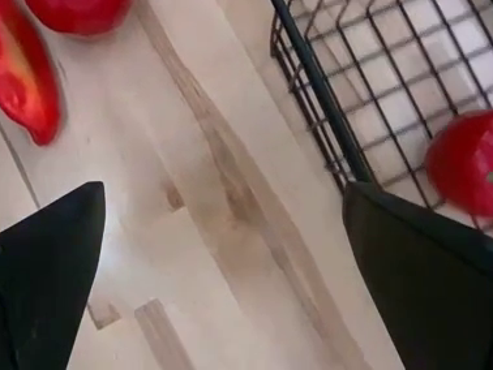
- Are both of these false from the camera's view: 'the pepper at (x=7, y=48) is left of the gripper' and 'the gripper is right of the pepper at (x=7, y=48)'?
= no
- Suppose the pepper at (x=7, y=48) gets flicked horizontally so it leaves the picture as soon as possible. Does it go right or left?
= left
